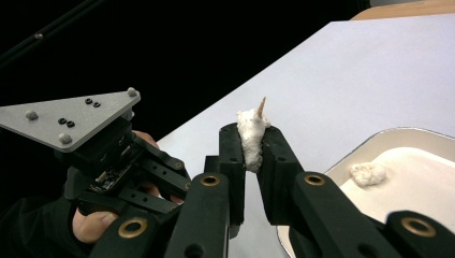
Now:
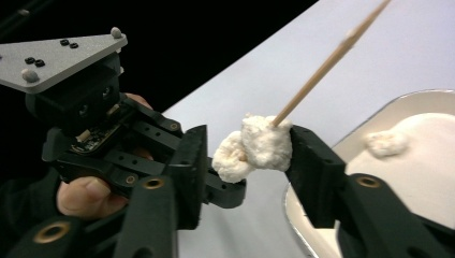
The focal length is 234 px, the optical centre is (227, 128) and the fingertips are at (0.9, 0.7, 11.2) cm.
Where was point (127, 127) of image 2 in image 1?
[137, 166]
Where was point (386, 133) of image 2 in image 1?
[367, 165]
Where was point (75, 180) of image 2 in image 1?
[92, 213]
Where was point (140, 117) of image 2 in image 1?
[148, 156]
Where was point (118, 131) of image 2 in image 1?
[130, 170]
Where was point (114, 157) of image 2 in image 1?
[127, 195]
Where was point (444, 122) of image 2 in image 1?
[416, 156]
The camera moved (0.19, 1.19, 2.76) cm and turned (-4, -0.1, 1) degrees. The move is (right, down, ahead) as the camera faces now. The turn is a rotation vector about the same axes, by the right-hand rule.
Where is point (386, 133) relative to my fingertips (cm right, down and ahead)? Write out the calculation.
Match in image 1: (367, 165)
Lens distortion: small
With the camera's turn undone = (367, 165) rotated by (4, 0.1, -1) degrees = (367, 146)
Parallax in x = 367 − 386 = -19 px
Pixels from centre = 367 − 227 = 140 px
Depth = (focal length × move right − pixels from centre × move ahead) / parallax = (234 × 0.19 − 140 × 2.76) / (-19) = (44.46 − 386.4) / (-19) = -341.94 / (-19) = 18.0 cm
Right of the camera ≈ 12.4 cm
Down from the camera ≈ 0.4 cm
From the fingertips = (right, down, depth) − fingertips = (12.4, 0.4, 18.0) − (0.9, 0.7, 11.2) = (11.5, -0.3, 6.8) cm
Is that point where the fingertips would close? no
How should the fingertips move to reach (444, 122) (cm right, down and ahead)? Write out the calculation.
Match in image 1: (416, 156)
Lens distortion: small
With the camera's turn undone = (416, 156) rotated by (4, 0.1, -1) degrees = (416, 136)
Parallax in x = 416 − 444 = -28 px
Pixels from centre = 416 − 227 = 189 px
Depth = (focal length × move right − pixels from centre × move ahead) / parallax = (234 × 0.19 − 189 × 2.76) / (-28) = (44.46 − 521.64) / (-28) = -477.18 / (-28) = 17.0 cm
Right of the camera ≈ 16.0 cm
Down from the camera ≈ -0.5 cm
From the fingertips = (right, down, depth) − fingertips = (16.0, -0.5, 17.0) − (0.9, 0.7, 11.2) = (15.1, -1.2, 5.8) cm
Is that point where the fingertips would close? no
